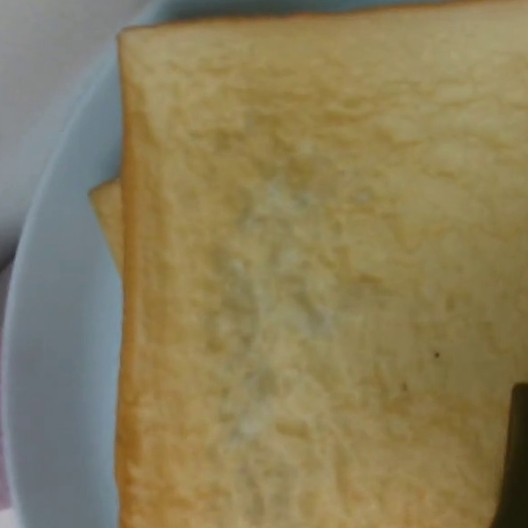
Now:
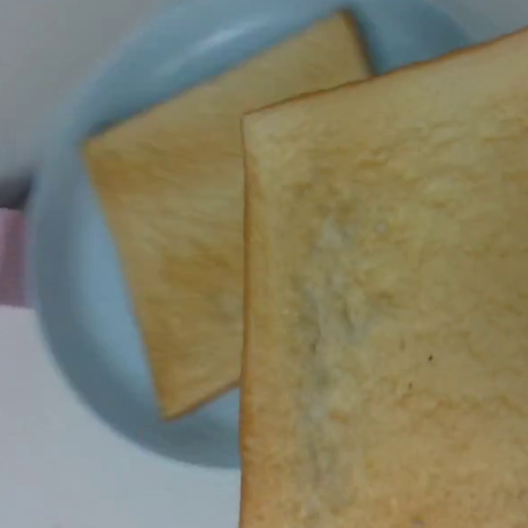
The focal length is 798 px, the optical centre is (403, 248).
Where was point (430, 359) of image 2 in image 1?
moved
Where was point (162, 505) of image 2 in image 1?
out of view
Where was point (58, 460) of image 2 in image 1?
out of view
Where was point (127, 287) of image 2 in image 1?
hidden
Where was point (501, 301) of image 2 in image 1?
moved
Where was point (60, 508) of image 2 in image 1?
out of view
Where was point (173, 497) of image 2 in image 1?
out of view
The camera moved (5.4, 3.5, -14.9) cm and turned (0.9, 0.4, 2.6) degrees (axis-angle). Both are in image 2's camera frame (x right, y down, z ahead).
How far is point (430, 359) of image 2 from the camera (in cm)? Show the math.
Match in image 1: it moved, so can't triangulate
Estimated depth: about 14.1 cm
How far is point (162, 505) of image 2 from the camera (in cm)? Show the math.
Match in image 1: out of view, so can't triangulate
Estimated depth: about 30.5 cm
